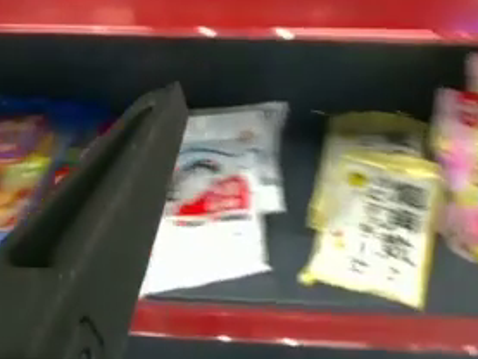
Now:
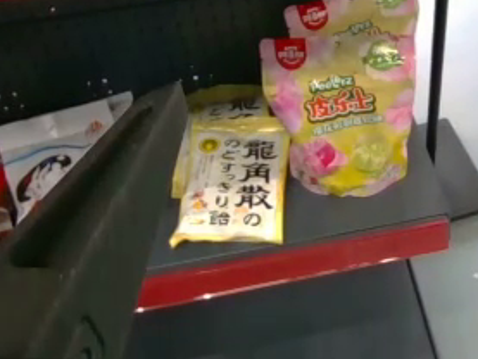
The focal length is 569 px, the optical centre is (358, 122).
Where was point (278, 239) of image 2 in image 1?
[417, 302]
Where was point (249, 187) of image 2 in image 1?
[390, 236]
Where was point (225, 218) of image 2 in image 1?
[362, 265]
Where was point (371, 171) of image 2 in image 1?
out of view
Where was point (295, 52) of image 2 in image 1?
[476, 108]
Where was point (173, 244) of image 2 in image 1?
[304, 281]
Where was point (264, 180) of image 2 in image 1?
[408, 231]
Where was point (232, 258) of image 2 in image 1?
[363, 311]
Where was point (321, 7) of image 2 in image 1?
out of view
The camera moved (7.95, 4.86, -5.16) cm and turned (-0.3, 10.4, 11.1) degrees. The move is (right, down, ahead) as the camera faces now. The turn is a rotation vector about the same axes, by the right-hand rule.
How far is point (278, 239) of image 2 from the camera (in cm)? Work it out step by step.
In image 1: (417, 302)
Lens distortion: small
Without the rotation = (417, 302) rotated by (0.3, -10.4, -11.1) degrees = (347, 293)
Disparity in x = 347 - 278 = 69 px
Pixels from centre = 347 - 358 = -11 px
Depth = (focal length * move right - pixels from centre * move ahead) / disparity = (569 * 7.95 - (-11) * (-5.16)) / 69 = (4523.55 - 56.76) / 69 = 4466.79 / 69 = 64.7 cm
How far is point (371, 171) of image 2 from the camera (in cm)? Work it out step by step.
In image 1: out of view, so can't triangulate
Depth by eye ≈ 69.1 cm
